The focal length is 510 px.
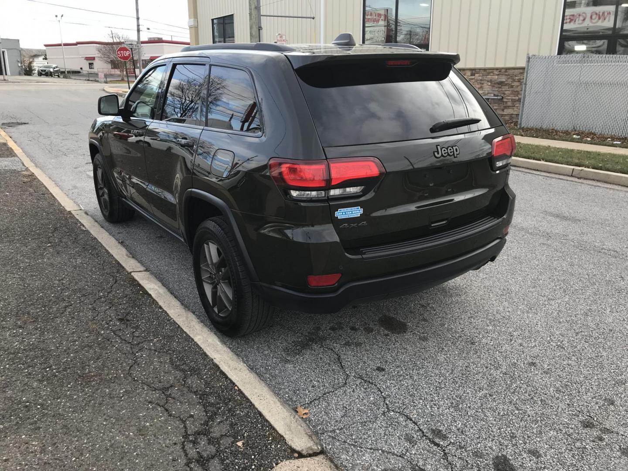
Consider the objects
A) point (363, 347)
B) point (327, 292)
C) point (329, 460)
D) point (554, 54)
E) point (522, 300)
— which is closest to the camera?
point (329, 460)

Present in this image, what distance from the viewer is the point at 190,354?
3125 millimetres

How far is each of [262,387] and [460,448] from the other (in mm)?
1061

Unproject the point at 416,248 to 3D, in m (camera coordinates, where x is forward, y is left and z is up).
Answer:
(2.86, -0.58, -0.07)

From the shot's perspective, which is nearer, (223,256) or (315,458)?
(315,458)

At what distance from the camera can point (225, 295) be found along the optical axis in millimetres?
3262

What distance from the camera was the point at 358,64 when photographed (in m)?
2.84

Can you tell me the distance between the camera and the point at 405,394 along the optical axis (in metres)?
2.77

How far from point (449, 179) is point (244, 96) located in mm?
1306

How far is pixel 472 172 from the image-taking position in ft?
10.0

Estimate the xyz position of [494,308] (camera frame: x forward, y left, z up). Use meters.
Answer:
(3.74, -1.33, -0.54)

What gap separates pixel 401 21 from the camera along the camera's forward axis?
652 inches

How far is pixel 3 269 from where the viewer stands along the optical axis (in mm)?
4387

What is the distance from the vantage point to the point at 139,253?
16.1 feet

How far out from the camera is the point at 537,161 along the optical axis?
920 cm

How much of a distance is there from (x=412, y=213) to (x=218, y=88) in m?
1.52

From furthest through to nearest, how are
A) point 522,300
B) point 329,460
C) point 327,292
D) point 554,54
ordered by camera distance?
point 554,54
point 522,300
point 327,292
point 329,460

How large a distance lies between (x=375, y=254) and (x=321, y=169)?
56cm

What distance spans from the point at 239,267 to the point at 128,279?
169 cm

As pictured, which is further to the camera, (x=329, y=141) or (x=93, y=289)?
(x=93, y=289)

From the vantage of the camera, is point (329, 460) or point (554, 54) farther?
point (554, 54)

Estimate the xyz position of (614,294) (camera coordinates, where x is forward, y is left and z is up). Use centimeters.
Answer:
(393, -232, -46)

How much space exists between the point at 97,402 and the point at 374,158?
6.33 ft
